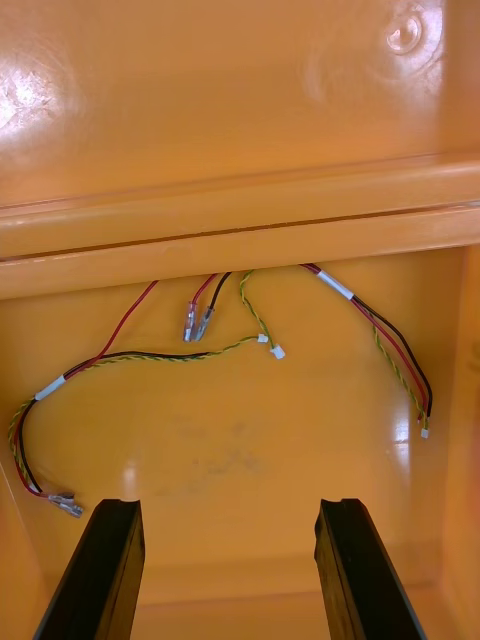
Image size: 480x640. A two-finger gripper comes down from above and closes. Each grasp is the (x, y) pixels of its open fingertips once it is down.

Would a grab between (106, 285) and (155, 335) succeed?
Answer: Yes

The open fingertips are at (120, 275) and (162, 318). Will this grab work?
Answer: Yes

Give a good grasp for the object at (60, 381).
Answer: [[88, 298], [153, 348]]

